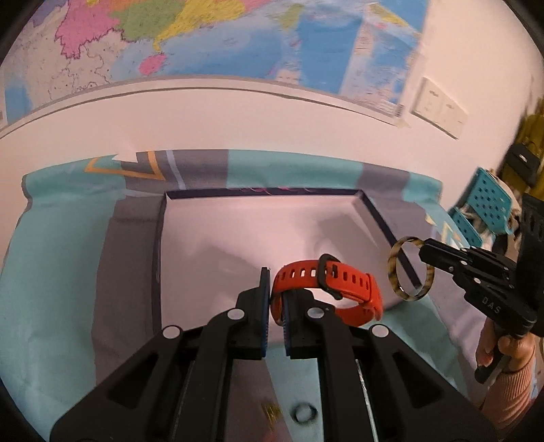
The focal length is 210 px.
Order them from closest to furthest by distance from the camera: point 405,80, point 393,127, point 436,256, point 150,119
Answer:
point 436,256, point 150,119, point 405,80, point 393,127

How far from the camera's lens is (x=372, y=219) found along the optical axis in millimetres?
299

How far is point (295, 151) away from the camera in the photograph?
333mm

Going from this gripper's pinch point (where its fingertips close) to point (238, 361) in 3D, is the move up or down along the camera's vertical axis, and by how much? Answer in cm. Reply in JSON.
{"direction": "down", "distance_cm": 9.0}

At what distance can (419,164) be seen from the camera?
0.43 meters

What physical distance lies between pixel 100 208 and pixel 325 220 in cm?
32.7

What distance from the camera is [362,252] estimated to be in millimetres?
269

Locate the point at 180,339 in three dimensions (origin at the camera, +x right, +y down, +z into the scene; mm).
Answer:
(-33, 43, 60)

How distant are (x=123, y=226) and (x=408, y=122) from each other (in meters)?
0.53

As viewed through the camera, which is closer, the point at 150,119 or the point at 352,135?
the point at 150,119

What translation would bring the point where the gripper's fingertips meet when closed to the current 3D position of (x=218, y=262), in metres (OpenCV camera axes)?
(-0.058, 0.011, 0.082)

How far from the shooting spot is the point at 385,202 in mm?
373

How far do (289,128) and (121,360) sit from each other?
36.2 cm

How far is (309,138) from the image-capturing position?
1.058ft

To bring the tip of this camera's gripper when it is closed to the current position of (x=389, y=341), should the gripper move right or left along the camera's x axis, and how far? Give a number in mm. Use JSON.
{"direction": "right", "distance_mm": 41}

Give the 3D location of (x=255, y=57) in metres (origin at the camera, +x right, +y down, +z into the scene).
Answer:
(-0.023, -0.210, 0.211)

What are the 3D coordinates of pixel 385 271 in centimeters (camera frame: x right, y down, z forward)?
(15.3, 7.2, 25.2)

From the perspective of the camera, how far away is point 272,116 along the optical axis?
0.28 meters

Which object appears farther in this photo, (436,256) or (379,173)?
(379,173)

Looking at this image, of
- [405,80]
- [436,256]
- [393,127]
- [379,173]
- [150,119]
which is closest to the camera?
[436,256]

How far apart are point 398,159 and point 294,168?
0.26 m

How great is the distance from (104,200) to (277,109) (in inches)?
11.48

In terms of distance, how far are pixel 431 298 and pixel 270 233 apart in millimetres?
265

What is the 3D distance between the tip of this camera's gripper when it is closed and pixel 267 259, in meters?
0.10

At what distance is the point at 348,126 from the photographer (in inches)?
12.58

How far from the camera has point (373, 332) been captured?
0.204 ft
